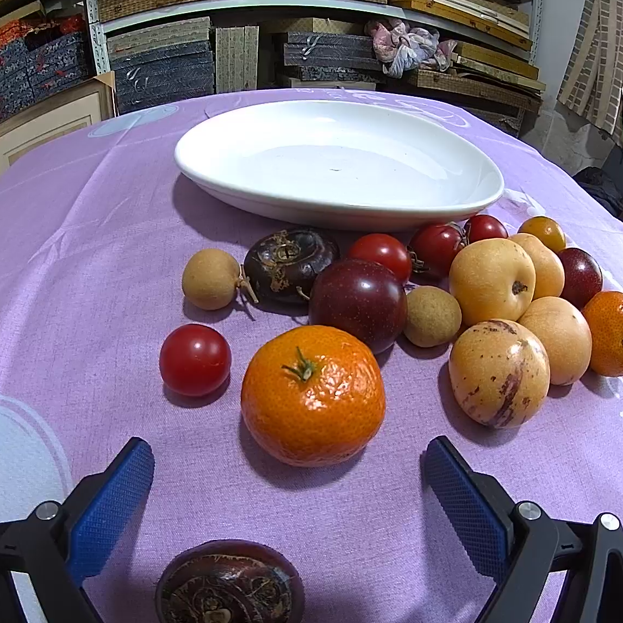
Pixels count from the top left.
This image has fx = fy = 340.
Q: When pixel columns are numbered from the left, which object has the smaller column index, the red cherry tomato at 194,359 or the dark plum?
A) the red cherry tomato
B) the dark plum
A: A
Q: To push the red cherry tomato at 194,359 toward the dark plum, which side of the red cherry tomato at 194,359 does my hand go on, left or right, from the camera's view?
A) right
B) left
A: B
